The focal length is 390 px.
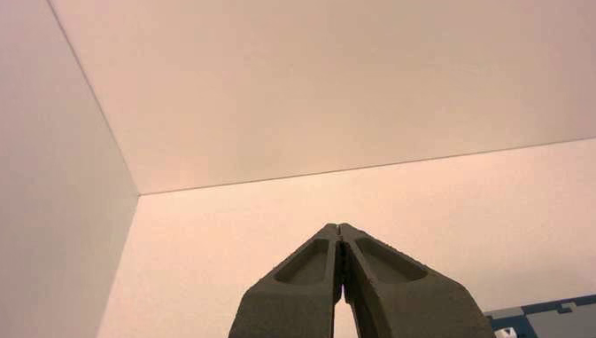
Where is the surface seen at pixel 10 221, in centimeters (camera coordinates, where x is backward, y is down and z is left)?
(-41.0, 5.5, 30.1)

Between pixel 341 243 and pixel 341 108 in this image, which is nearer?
pixel 341 243

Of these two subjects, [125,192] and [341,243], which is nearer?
[341,243]

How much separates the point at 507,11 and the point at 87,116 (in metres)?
0.646

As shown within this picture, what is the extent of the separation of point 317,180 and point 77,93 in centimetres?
40.6

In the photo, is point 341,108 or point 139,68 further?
point 341,108

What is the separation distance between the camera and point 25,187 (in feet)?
1.436

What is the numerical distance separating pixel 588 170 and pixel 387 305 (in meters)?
0.790

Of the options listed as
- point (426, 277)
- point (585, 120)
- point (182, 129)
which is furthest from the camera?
point (585, 120)

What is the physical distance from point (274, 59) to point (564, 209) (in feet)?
1.757

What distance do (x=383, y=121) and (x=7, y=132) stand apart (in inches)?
20.79

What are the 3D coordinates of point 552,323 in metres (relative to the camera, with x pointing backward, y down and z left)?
(-0.404, 0.170, -0.279)

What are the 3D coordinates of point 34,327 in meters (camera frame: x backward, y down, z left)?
(-0.426, 0.174, 0.288)

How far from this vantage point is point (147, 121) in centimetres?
63.1

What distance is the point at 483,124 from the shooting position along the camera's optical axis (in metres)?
0.697

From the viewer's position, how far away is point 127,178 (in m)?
0.684

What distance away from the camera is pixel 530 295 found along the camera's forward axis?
516 mm

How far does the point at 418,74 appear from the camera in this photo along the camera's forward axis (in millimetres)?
621

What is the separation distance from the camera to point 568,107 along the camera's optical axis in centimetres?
69.0

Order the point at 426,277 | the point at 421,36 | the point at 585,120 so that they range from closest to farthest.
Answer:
the point at 426,277 < the point at 421,36 < the point at 585,120

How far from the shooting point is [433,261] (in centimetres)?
57.1

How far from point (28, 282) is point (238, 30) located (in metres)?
0.403

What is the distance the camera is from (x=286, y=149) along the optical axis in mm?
693
